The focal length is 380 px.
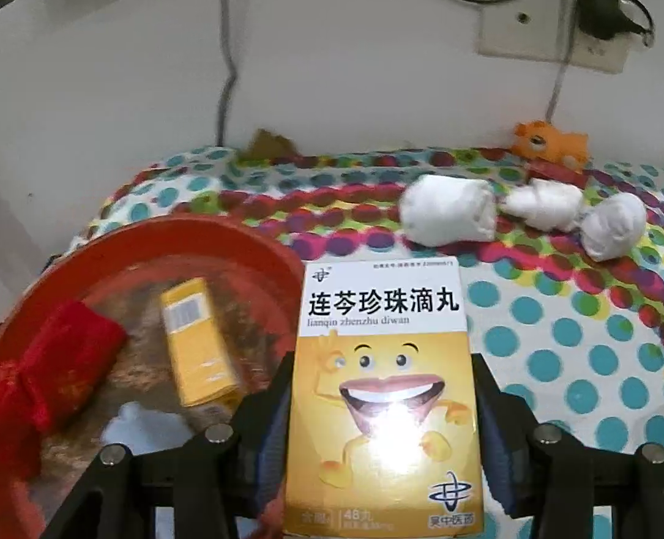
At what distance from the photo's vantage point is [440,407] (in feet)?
0.29

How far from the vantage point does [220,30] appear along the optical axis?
32.0 centimetres

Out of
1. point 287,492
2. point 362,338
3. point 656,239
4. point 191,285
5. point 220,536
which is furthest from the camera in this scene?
point 656,239

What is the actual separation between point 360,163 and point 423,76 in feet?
0.37

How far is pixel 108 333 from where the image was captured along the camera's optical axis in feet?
0.83

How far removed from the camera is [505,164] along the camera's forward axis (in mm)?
358

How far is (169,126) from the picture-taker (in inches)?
16.23

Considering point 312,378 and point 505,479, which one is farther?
point 312,378

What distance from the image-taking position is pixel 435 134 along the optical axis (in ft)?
1.25

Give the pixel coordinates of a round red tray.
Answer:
(2, 345)

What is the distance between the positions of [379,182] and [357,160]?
0.05 metres

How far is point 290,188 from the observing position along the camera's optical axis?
37.2cm

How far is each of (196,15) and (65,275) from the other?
0.939ft

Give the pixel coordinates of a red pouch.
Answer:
[45,381]

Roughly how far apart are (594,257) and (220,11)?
41.9 cm

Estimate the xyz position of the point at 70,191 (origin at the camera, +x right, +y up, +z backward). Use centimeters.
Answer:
(-44.2, 12.2, -50.6)

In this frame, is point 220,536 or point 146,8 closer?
point 220,536

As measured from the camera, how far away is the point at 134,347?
261 mm

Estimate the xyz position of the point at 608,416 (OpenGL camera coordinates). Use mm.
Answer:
(165, -93, -171)
